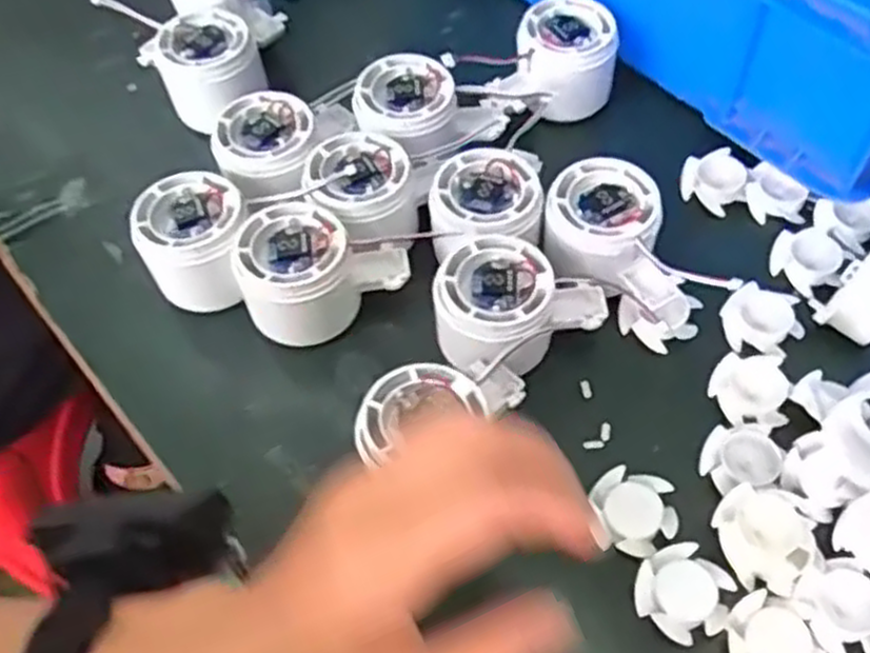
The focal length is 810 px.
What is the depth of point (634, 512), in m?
0.368
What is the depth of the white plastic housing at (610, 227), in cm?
42.4
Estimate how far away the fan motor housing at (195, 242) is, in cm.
42.4
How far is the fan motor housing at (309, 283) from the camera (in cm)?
41.7
